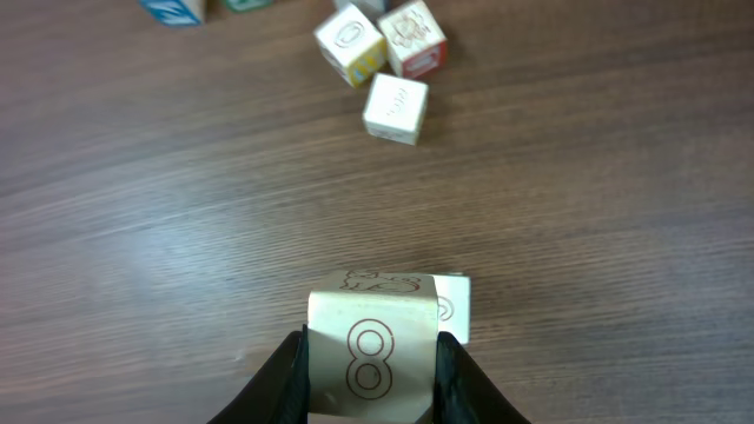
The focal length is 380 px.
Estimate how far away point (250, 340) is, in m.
0.241
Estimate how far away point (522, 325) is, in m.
0.224
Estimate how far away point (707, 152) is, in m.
0.226
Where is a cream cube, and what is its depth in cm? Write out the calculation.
Location: (396, 104)
Edges: (367, 101), (423, 115)
Span in pixels = sqrt((423 - 367)**2 + (115 - 101)**2) = 58 px
Real span ~ 3.3 cm
Distance from the camera = focal length * real span / span in pixels = 380 * 3.3 / 58 = 21.6 cm
